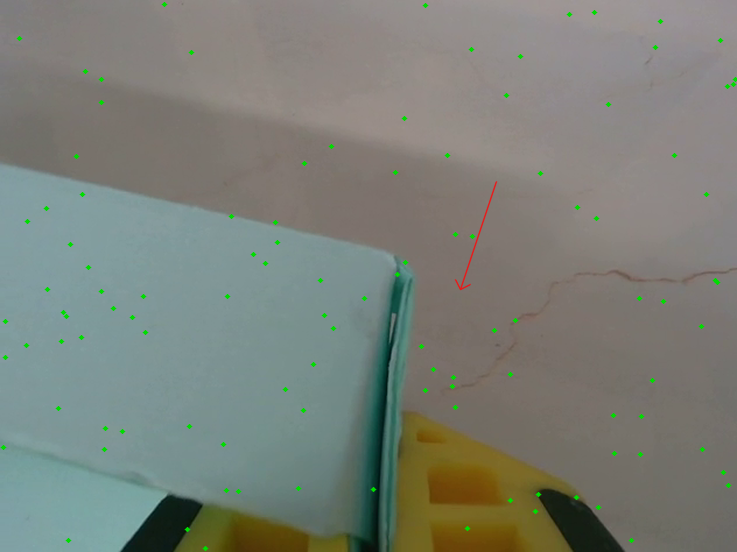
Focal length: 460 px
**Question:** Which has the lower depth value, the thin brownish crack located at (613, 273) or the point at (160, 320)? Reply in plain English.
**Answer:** The point at (160, 320) is nearer.

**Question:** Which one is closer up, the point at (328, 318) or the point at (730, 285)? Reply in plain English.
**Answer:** It looks like the point at (328, 318) is nearer.

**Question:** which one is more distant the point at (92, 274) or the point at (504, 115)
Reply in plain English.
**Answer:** The point at (504, 115) is further away.

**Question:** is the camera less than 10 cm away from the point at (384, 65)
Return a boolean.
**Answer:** False

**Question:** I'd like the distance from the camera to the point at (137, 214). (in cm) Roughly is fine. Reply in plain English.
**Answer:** Depth: 7 cm.

